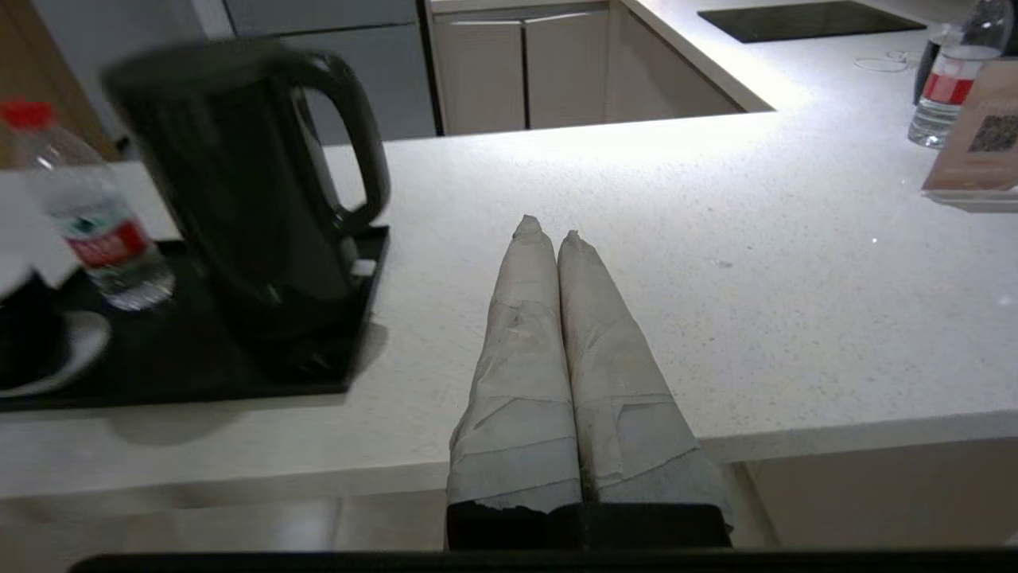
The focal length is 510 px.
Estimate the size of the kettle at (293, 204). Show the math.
Actual span: about 23.4 cm
Edges: (209, 43), (347, 306)
Apparent span = sqrt((347 - 209)^2 + (306 - 43)^2) = 297 px
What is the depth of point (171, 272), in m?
0.546
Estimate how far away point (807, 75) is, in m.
0.914
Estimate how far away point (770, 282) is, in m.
0.504
